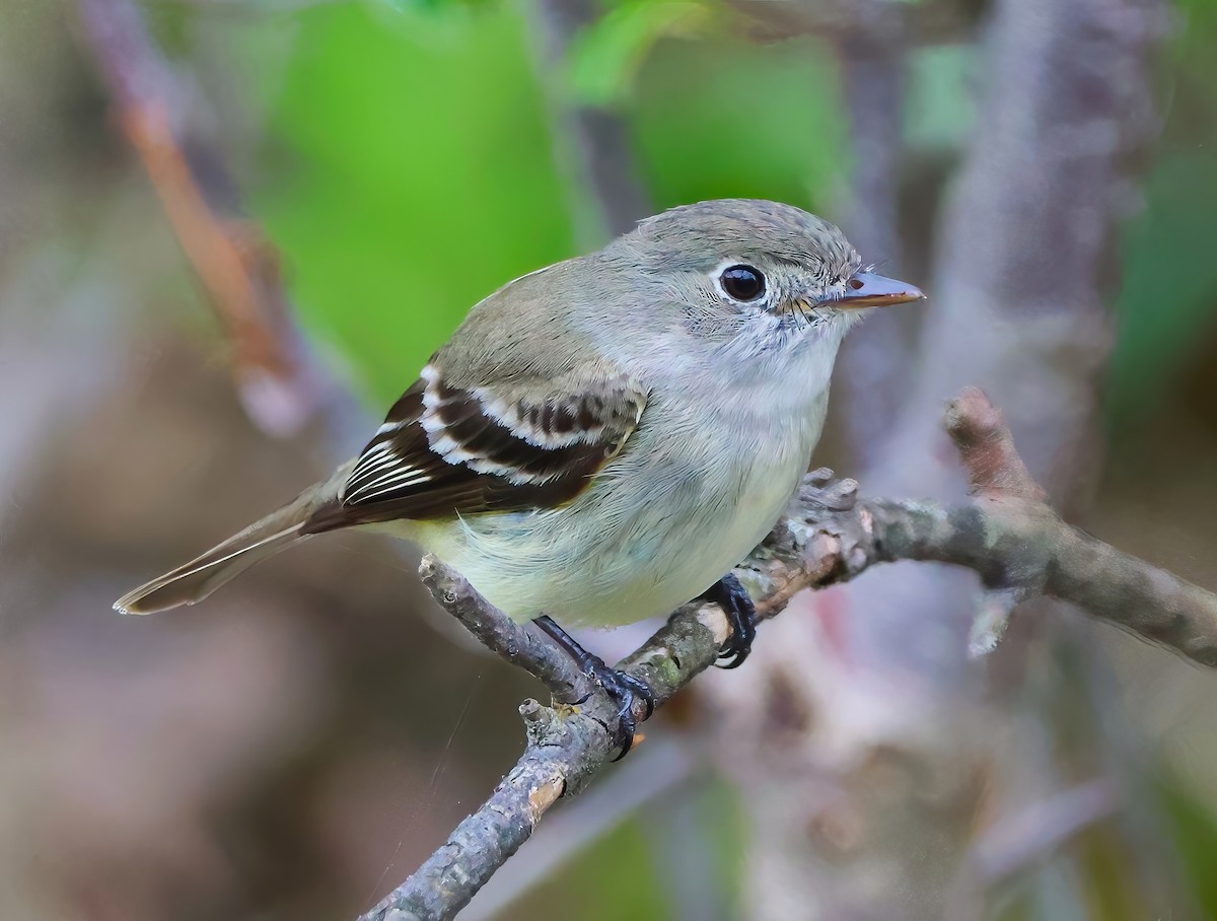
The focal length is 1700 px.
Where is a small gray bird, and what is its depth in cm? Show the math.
Location: (601, 431)
Endpoints: (139, 614), (887, 279)
Apparent span = √((887 - 139)² + (614 - 279)²) = 820 px
True span ≈ 11.9 cm
Distance = focal length · true span / apparent span = 1700 · 11.9 / 820 = 24.7 cm
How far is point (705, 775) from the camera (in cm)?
30.3
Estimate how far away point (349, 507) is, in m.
0.259
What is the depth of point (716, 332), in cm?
24.8
